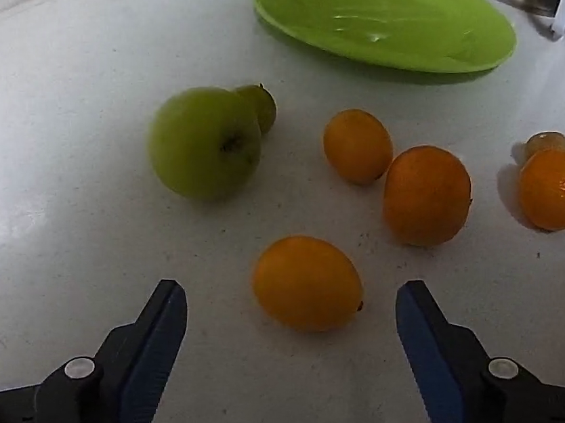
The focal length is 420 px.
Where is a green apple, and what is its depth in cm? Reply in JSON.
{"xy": [206, 143], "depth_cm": 16.0}
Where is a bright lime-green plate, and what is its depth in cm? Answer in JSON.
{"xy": [384, 26], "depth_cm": 31.2}
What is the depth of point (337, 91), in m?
0.25
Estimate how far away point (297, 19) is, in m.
0.30
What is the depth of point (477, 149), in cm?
22.4
